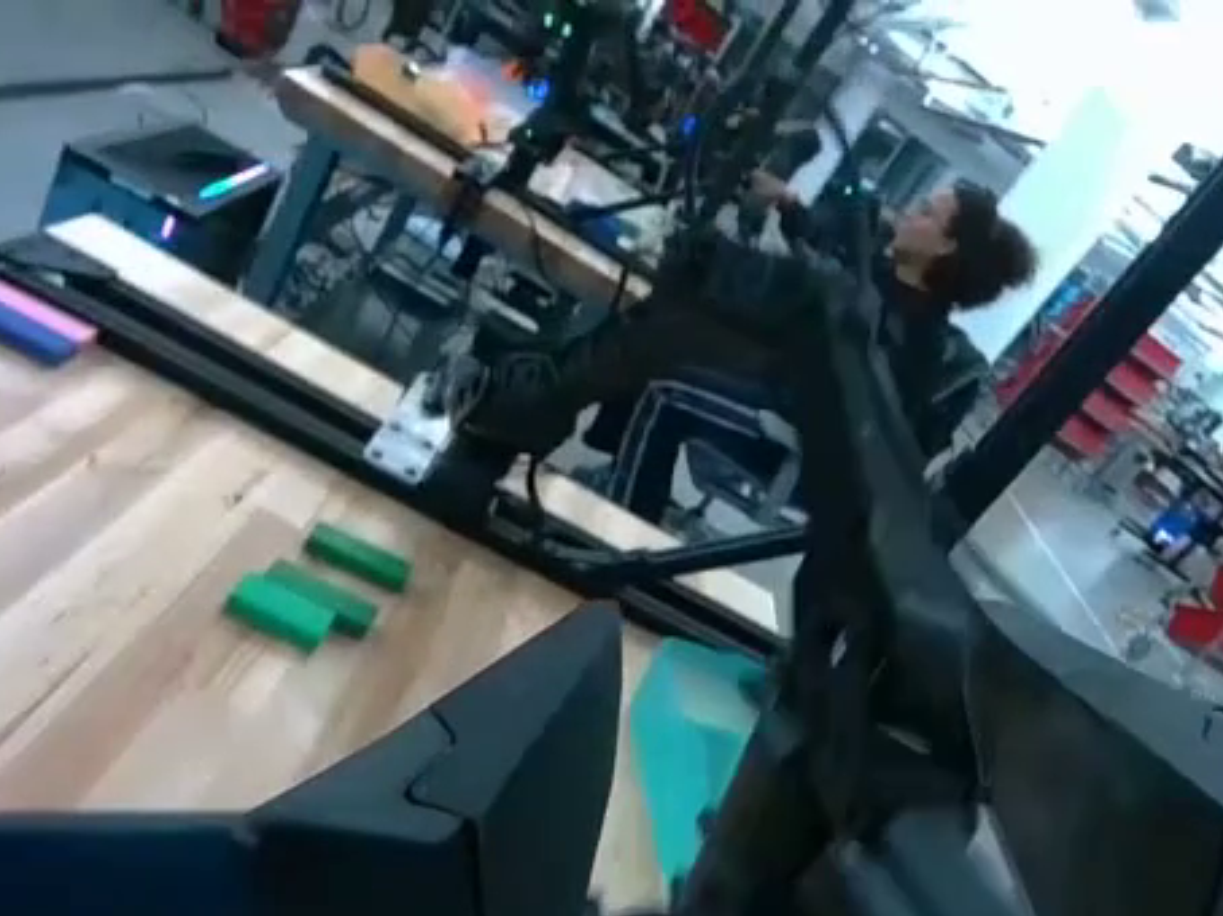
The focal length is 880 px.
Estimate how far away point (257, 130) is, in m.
3.421
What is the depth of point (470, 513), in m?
0.737
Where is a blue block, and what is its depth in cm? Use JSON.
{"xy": [6, 324], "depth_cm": 60.0}
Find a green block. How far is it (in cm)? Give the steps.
Position in the image: (335, 548)
Edges: (311, 536), (408, 578)
Size in the image = √((408 − 311)² + (578 − 536)²) = 106 px
Actual size ≈ 7.2 cm
Distance = focal length × actual size / size in the image = 880 × 7.2 / 106 = 59.8 cm
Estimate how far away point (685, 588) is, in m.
0.837
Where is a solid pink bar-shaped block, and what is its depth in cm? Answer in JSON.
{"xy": [65, 324], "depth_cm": 63.4}
